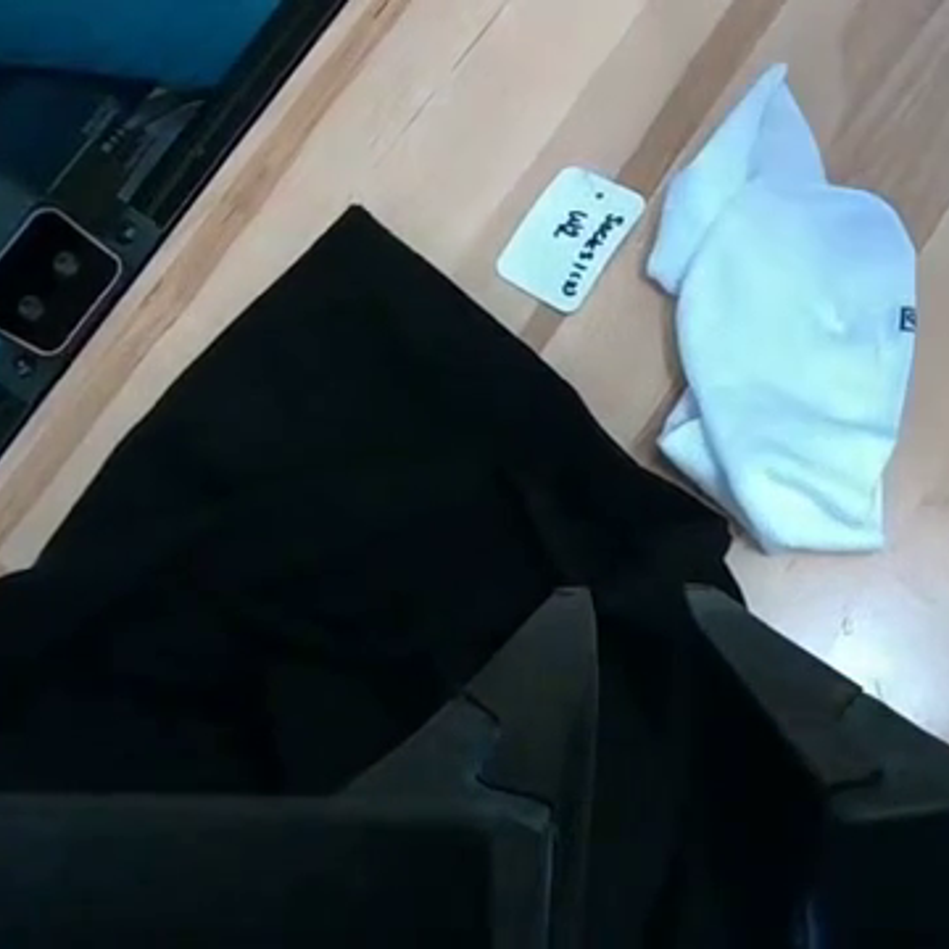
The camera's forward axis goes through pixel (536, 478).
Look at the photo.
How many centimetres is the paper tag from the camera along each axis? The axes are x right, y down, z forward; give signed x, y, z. (1.0, -8.5, 29.5)
